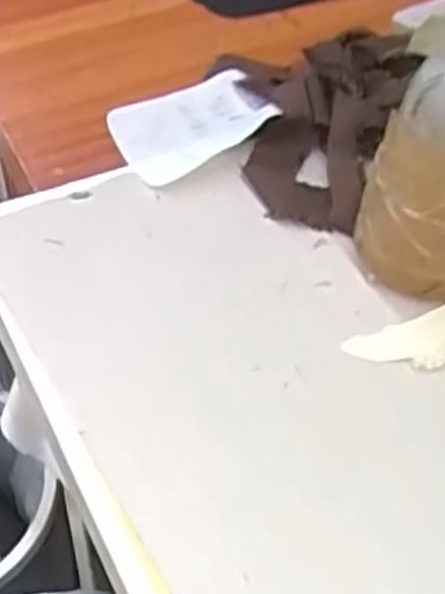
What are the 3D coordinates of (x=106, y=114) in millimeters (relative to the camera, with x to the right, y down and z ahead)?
(-64, -96, 479)

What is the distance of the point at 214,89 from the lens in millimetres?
498

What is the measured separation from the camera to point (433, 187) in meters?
0.363

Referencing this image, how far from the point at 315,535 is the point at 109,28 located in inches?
13.51

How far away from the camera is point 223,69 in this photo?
0.508 meters

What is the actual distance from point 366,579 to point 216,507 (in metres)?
0.062

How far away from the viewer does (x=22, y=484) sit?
92.4 centimetres

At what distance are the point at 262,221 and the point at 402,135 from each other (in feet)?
0.283

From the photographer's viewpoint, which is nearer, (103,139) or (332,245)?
(332,245)

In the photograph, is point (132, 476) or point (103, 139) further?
point (103, 139)

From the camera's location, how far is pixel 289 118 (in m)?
0.460

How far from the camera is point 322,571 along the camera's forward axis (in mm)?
308

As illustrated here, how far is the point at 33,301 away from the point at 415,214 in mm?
171

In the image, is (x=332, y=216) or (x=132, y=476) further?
(x=332, y=216)

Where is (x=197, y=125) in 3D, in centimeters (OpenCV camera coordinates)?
(-1.4, -8.9, 47.7)

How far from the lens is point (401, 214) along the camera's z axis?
377 mm

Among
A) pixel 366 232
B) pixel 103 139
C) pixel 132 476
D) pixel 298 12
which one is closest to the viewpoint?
pixel 132 476

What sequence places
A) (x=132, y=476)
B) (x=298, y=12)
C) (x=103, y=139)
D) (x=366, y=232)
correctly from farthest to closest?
(x=298, y=12), (x=103, y=139), (x=366, y=232), (x=132, y=476)

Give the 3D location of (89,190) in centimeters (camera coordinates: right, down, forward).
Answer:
(-6.8, -5.2, 44.2)

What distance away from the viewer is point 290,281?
40.4cm

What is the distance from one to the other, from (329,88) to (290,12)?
10.1 centimetres

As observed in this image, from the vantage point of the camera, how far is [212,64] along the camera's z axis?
513 mm

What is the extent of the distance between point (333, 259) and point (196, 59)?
0.167m
